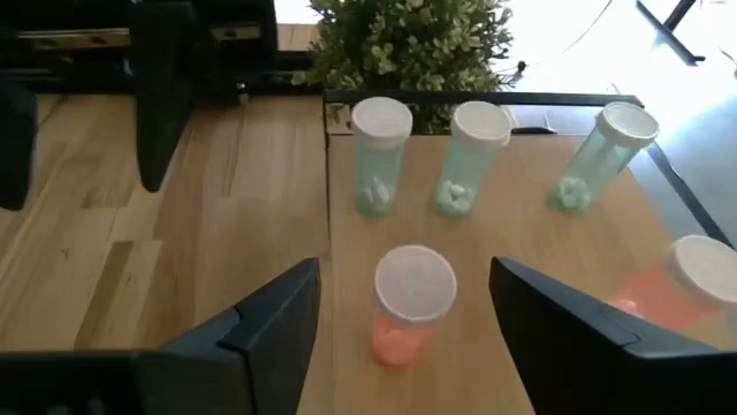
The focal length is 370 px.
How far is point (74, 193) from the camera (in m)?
0.38
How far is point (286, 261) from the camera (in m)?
0.35
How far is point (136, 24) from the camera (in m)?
0.17
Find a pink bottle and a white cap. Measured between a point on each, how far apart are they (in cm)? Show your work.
Pink bottle: pixel (682, 289), depth: about 12.9 cm
White cap: pixel (382, 115), depth: about 16.4 cm
Difference in the image plane: about 12.5 cm
Depth difference = 16.4 - 12.9 = 3.5 cm
Total distance = sqrt(difference in the image plane^2 + depth difference^2) = sqrt(12.5^2 + 3.5^2) = 13.0 cm
